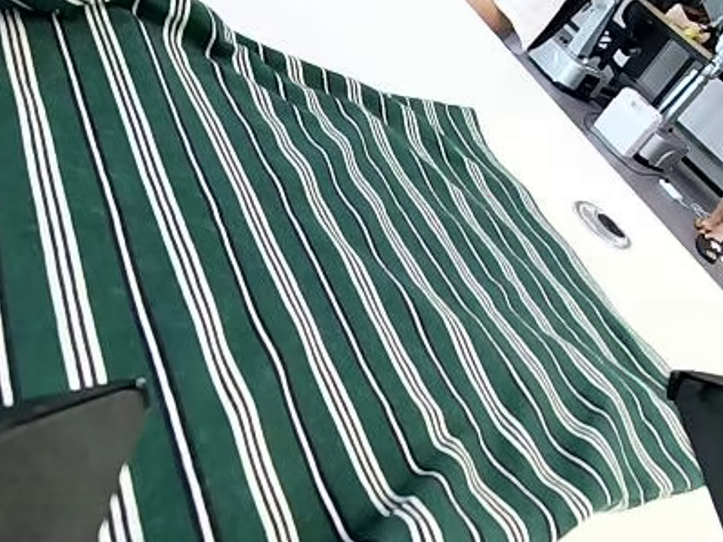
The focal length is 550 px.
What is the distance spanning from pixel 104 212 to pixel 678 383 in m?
0.19

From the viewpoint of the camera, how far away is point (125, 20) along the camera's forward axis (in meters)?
0.31

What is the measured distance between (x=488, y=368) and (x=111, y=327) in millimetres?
158

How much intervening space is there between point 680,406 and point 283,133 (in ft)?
0.88

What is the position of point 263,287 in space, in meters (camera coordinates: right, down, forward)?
(-0.038, 0.007, 0.222)

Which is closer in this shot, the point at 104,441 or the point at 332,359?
the point at 104,441

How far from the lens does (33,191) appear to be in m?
0.20

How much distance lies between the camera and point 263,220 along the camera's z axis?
0.831ft

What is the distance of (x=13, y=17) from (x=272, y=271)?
0.517 feet

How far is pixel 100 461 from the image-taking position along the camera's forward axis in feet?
0.28

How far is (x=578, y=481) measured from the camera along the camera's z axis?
0.22m

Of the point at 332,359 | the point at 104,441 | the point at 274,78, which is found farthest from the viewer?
the point at 274,78

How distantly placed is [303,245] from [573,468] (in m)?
0.15

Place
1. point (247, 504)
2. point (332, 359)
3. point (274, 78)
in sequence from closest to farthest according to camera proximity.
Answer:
point (247, 504) → point (332, 359) → point (274, 78)

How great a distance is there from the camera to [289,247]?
0.25 meters

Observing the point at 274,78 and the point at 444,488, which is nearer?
the point at 444,488

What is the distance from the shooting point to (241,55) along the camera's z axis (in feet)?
1.14

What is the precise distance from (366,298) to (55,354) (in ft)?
0.40

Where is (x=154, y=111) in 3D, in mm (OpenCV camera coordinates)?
(-91, -70, 268)

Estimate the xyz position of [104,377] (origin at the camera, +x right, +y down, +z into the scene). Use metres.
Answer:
(-0.072, 0.031, 0.162)

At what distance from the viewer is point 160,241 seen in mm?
213

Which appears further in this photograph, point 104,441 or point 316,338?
point 316,338

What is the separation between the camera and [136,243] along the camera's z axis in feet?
0.68
